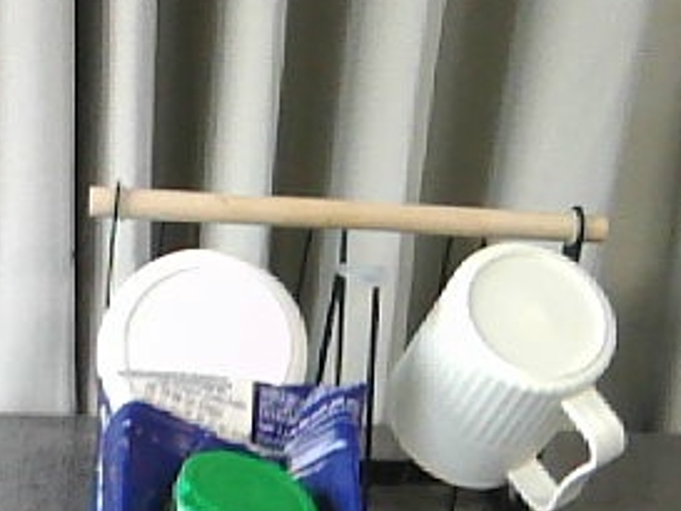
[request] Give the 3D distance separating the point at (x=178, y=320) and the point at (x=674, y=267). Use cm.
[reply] Just about 43.1 cm.
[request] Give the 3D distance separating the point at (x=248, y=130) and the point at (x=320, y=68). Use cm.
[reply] Just about 6.3 cm.
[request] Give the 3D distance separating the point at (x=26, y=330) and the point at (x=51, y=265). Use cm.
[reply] Just about 4.3 cm.
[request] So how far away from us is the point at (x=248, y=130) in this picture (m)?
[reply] Around 0.693 m.
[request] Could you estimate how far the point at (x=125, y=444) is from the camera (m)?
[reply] The depth is 0.253 m.
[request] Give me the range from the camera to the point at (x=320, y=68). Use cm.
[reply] Looks like 72.2 cm.
